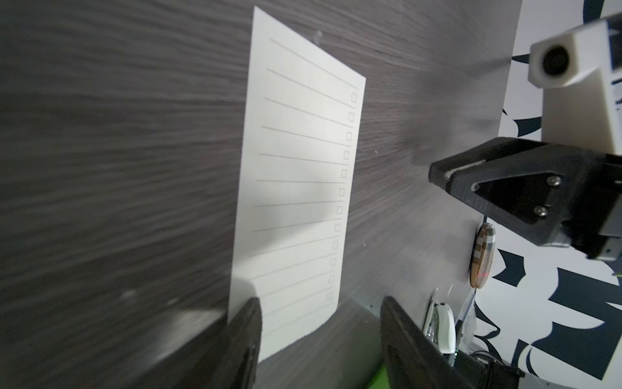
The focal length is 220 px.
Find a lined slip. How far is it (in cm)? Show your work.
Location: (305, 91)
Endpoints: (283, 348), (309, 42)
Size in pixels = sqrt((309 - 283)**2 + (348 - 42)**2) = 307 px
Actual size ~ 14.0 cm
Distance from the camera = focal length * actual size / size in pixels = 220 * 14.0 / 307 = 10.0 cm
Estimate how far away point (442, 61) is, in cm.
20.6
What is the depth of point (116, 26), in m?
0.053
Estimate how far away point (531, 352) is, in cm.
66.4
